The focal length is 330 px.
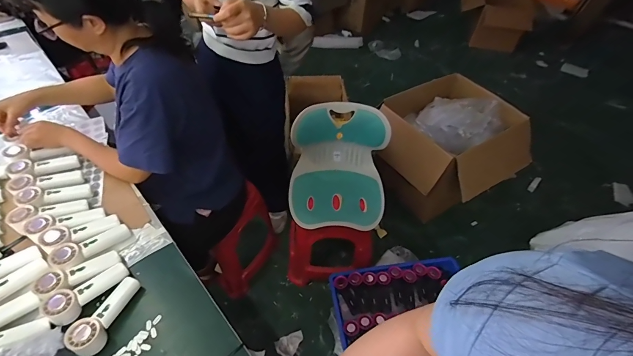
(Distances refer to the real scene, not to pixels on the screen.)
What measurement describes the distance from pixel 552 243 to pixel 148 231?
1426 mm

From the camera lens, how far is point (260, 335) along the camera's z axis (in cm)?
132.0

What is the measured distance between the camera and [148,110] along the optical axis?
763 mm

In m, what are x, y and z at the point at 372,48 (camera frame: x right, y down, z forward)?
(0.455, -1.042, 2.676)

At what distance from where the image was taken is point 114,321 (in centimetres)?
67.6

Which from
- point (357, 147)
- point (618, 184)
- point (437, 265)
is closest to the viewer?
point (357, 147)

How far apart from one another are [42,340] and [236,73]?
0.84 m

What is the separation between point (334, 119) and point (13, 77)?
1.19 metres

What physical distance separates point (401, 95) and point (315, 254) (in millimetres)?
932

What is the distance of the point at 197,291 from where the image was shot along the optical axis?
2.377 feet

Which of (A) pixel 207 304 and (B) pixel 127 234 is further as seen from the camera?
(B) pixel 127 234

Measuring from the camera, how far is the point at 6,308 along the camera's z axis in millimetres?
658

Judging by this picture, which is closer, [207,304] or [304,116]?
[207,304]

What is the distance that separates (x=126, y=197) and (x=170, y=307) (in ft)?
1.11

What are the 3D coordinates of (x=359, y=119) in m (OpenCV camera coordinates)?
(0.145, -0.195, 1.110)

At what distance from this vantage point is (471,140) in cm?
155.8

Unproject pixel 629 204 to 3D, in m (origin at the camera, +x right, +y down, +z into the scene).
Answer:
(1.738, 0.149, 1.842)

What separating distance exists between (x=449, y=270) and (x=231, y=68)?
115.7 centimetres

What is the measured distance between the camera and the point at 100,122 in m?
1.06

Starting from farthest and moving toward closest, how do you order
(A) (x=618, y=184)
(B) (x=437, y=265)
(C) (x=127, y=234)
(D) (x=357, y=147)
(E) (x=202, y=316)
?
(A) (x=618, y=184) → (B) (x=437, y=265) → (D) (x=357, y=147) → (C) (x=127, y=234) → (E) (x=202, y=316)

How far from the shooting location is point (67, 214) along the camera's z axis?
2.616 feet

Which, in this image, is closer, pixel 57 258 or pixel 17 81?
pixel 57 258

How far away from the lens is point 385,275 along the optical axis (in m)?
1.34
